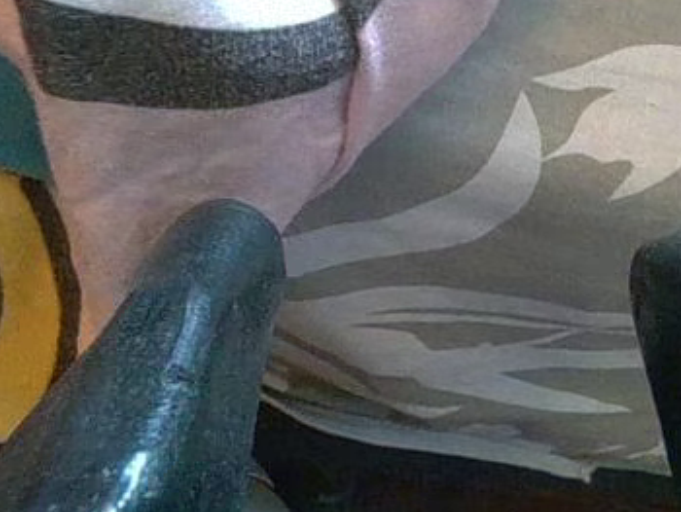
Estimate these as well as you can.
point (643, 174) further than 0.1 meters from cam
(Y/N)
Y
Can you see whether point (430, 220) or point (440, 380) is farther from the camera? Answer in a sentence.
That would be point (440, 380).
Is point (360, 100) more distant from the camera than 0.25 meters? (Y/N)
N
What's the depth to point (141, 176) (metres)? Roughly is fine. Answer in a sentence.
The camera is 0.10 meters from point (141, 176).
Along the viewing direction, how far away is point (261, 65) (metres)? Roughly is fine. Answer in a sentence.
The camera is 0.10 meters from point (261, 65).
0.39 meters: is point (580, 191) farther than that from the camera? (Y/N)
N
